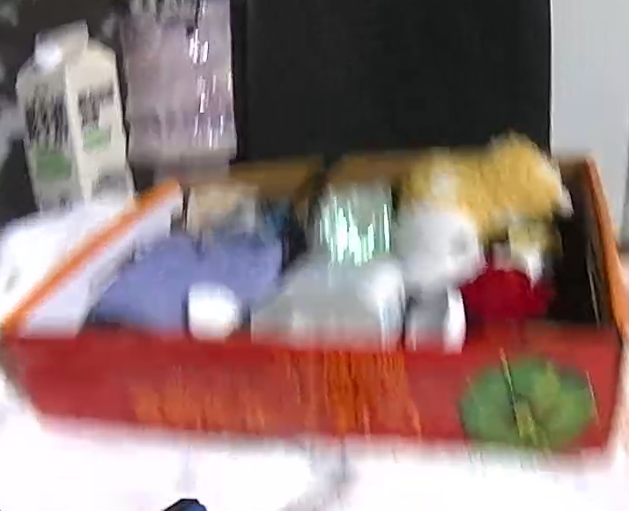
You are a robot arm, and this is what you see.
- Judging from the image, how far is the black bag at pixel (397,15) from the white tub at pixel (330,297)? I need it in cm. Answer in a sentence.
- The vector from the black bag at pixel (397,15) to the white tub at pixel (330,297) has a length of 27.8 centimetres.
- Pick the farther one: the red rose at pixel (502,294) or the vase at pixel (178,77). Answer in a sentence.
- Of the red rose at pixel (502,294) and the vase at pixel (178,77), the more distant from the viewpoint is the vase.
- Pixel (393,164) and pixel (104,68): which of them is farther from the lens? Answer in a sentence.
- Comparing pixel (104,68) and pixel (393,164), the more distant object is pixel (104,68).
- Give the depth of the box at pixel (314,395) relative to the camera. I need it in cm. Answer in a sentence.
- The image puts the box at pixel (314,395) at a depth of 28.0 centimetres.
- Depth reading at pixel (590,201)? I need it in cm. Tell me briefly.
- The range from the camera to pixel (590,201) is 35.7 centimetres.
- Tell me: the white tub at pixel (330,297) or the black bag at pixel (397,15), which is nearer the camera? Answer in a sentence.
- Of the white tub at pixel (330,297) and the black bag at pixel (397,15), nearest the camera position is the white tub.
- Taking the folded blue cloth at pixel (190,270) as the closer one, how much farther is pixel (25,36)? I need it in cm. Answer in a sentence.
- The camera's distance to pixel (25,36) is greater than its distance to the folded blue cloth at pixel (190,270) by 36.4 centimetres.
